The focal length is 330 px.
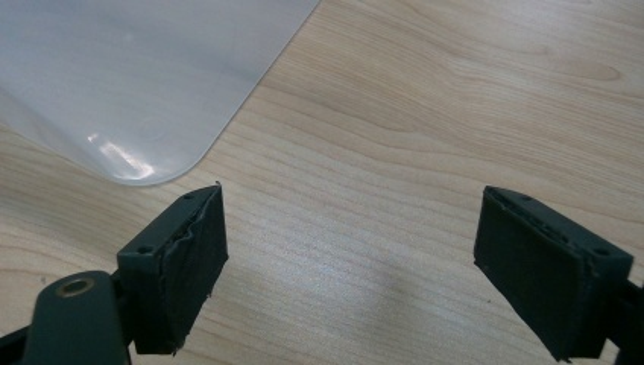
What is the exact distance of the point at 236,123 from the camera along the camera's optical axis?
6.14 inches

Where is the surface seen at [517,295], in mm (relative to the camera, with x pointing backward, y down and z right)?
(-79, 27, 47)

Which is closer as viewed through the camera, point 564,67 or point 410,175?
point 410,175

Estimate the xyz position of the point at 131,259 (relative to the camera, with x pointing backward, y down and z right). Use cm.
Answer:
(-6.0, 1.4, -3.5)

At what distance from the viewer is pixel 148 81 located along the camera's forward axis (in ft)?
0.53

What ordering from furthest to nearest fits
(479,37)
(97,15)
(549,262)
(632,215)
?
(479,37)
(97,15)
(632,215)
(549,262)

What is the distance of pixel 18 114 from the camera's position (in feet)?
0.48

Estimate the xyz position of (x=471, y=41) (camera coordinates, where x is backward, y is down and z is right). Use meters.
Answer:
(-0.196, -0.084, 0.089)

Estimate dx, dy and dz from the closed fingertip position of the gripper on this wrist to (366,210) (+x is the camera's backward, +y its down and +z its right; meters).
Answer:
(-0.031, 0.006, 0.011)

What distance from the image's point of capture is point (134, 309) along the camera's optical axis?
2.48 inches

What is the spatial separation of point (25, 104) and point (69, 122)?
0.02 m

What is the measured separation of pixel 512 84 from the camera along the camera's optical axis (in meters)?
0.18

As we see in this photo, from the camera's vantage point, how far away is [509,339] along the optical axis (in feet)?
0.41

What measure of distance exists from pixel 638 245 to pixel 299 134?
0.528ft

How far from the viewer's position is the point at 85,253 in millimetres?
125

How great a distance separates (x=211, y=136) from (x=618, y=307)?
0.15 m

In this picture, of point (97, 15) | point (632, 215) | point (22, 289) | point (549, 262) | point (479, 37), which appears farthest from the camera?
point (479, 37)

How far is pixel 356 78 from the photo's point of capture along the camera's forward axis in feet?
0.57

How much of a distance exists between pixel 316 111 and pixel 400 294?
9.2cm

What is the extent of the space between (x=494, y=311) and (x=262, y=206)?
0.10 metres

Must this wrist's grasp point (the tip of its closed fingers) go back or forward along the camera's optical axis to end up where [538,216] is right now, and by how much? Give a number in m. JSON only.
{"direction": "back", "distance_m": 0.039}

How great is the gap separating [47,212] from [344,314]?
0.12m

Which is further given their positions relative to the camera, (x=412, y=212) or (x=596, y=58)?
(x=596, y=58)

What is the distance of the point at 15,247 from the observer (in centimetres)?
12.3

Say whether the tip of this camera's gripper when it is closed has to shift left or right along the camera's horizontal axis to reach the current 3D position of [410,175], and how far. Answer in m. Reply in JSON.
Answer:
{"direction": "right", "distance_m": 0.032}

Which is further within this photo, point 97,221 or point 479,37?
point 479,37

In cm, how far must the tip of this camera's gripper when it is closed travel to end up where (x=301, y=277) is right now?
3.8
